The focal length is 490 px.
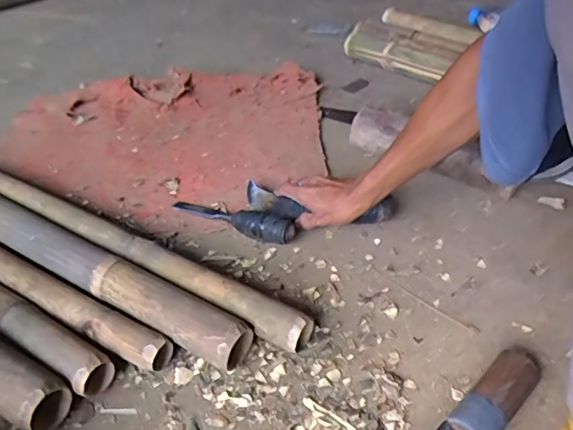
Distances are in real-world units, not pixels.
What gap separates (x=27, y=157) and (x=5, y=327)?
40.5cm

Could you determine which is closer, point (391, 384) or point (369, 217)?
point (391, 384)

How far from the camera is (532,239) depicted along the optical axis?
24.24 inches

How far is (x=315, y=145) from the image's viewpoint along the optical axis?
0.79 meters

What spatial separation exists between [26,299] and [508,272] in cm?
56.9

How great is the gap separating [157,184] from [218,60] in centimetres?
39.7

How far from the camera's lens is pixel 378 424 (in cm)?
46.3

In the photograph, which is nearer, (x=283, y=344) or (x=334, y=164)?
(x=283, y=344)

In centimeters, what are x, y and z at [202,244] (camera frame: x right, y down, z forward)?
(-11.4, 4.0, 66.1)

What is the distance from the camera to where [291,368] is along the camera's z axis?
515 mm

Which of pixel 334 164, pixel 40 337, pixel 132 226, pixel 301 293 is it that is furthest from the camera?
pixel 334 164

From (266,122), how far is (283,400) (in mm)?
503

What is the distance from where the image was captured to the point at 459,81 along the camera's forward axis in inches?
16.93

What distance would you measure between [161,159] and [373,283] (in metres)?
0.41

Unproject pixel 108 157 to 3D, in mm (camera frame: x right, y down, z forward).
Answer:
(-304, -98, 830)

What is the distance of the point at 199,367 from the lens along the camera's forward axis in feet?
1.71

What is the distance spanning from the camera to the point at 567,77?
0.616 feet

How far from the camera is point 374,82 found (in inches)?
36.50

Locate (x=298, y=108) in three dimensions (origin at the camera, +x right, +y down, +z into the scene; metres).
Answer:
(0.021, -0.189, 0.866)

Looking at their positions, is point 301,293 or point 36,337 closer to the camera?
point 36,337

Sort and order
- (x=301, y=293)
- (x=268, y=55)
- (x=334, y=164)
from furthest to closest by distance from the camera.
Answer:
(x=268, y=55)
(x=334, y=164)
(x=301, y=293)

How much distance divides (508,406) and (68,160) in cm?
73.8

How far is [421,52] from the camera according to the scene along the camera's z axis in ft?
2.95
